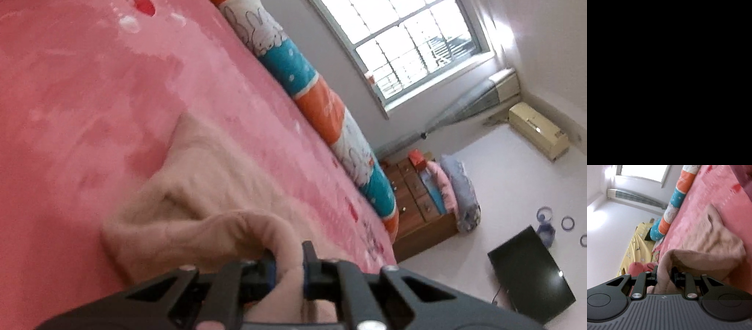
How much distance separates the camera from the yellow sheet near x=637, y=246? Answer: 5.4 ft
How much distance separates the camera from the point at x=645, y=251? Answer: 5.3 ft
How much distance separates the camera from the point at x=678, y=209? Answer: 3.6 ft
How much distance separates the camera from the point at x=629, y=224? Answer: 6.8 ft
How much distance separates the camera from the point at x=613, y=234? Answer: 5.8 ft
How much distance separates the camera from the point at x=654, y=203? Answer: 7.9 ft
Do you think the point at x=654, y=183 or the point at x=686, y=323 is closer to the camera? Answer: The point at x=686, y=323
